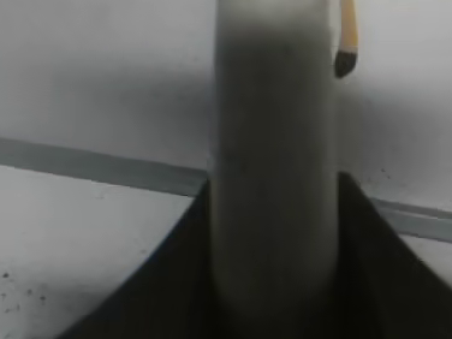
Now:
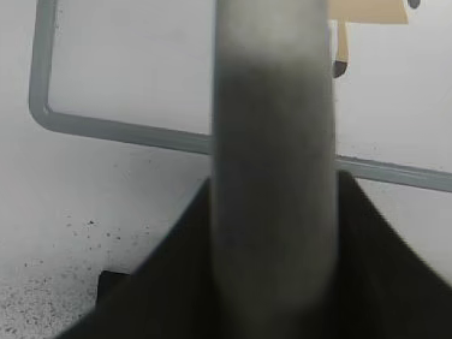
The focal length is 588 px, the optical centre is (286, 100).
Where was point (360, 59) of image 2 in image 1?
[375, 49]
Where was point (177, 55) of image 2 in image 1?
[104, 46]
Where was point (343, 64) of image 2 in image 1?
[350, 56]
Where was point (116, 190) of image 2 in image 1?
[35, 234]
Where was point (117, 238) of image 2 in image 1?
[40, 298]
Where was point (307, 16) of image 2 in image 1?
moved
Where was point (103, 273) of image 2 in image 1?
out of view
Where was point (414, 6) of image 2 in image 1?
out of view
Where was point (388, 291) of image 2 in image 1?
on the gripper
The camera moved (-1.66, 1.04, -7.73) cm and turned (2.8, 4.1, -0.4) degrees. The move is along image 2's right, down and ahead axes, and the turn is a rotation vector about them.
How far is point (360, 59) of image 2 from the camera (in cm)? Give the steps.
In image 1: (375, 49)
Lens distortion: small
Corrected for the turn = (375, 49) rotated by (-2.8, -4.1, 0.4) degrees = (332, 79)
Shift in x = 332 − 360 = -28 px
Pixels from centre = 332 − 286 = 46 px
Depth = (focal length × move right − pixels from centre × move ahead) ÷ shift = (588 × (-1.66) − 46 × (-7.73)) ÷ (-28) = (-976.08 − (-355.58)) ÷ (-28) = -620.5 ÷ (-28) = 22.2 cm
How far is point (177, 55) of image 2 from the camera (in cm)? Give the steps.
In image 1: (104, 46)
Lens distortion: small
Corrected for the turn = (104, 46) rotated by (-2.8, -4.1, 0.4) degrees = (58, 72)
Shift in x = 58 − 177 = -119 px
Pixels from centre = 58 − 286 = -228 px
Depth = (focal length × move right − pixels from centre × move ahead) ÷ shift = (588 × (-1.66) − (-228) × (-7.73)) ÷ (-119) = (-976.08 − 1762.44) ÷ (-119) = -2738.52 ÷ (-119) = 23.0 cm
